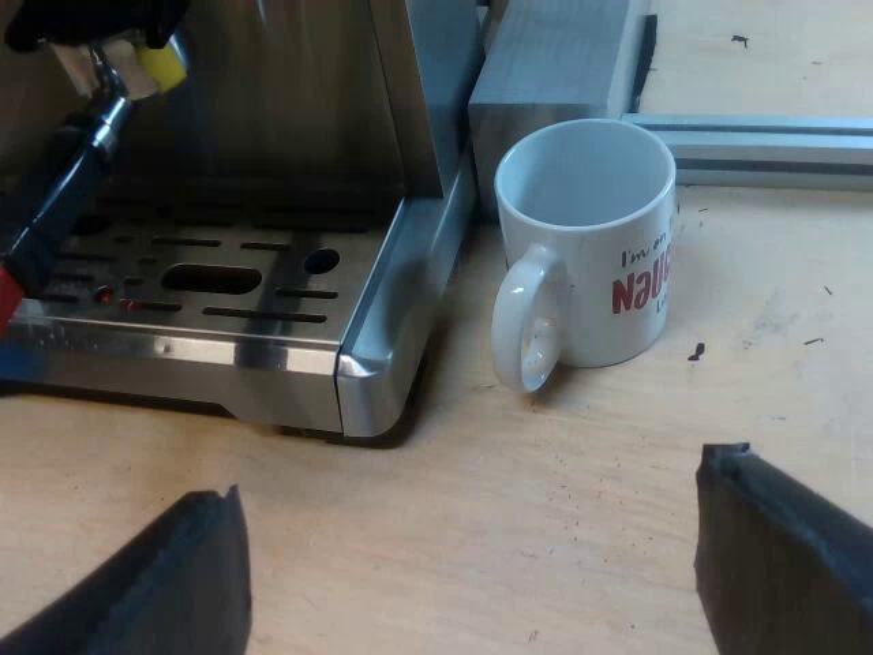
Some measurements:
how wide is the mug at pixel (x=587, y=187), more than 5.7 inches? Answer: No.
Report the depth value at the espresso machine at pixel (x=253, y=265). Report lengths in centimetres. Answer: 43.3 centimetres.
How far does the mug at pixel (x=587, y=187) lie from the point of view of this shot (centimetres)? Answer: 42.4 centimetres.
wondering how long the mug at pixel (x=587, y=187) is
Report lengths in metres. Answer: 0.121 metres.
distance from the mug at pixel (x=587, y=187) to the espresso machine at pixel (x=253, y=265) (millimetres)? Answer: 176 millimetres.
